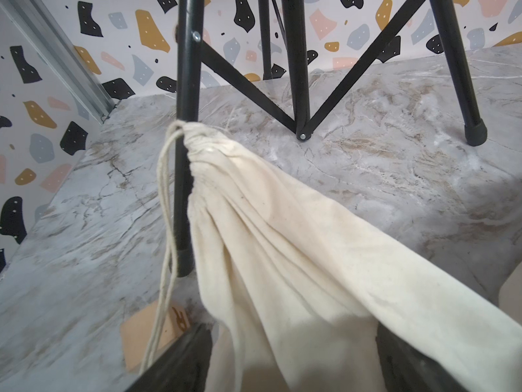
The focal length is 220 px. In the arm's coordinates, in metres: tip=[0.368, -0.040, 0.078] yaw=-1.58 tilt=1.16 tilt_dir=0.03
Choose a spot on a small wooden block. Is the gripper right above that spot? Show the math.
Small wooden block: at (137, 327)
Spot straight below the gripper: (303, 356)
Offset right in the picture ≈ -0.105 m
Offset up in the picture ≈ 0.012 m
Picture right, in the arm's axes = (cos(yaw), sin(yaw)) = (cos(-1.58), sin(-1.58)) = (-0.009, -1.000)
Picture up, in the arm's axes = (-sin(yaw), cos(yaw)) = (1.000, -0.009)
Move = offset right × picture right + offset up × picture up = -0.105 × (-0.009, -1.000) + 0.012 × (1.000, -0.009) = (0.013, 0.105) m
New position = tip + move = (0.368, -0.040) + (0.013, 0.105) = (0.381, 0.065) m
Length of the move = √(0.013² + 0.105²) = 0.106 m
Lined up (within 0.02 m)? 0.106 ≥ 0.02, so no
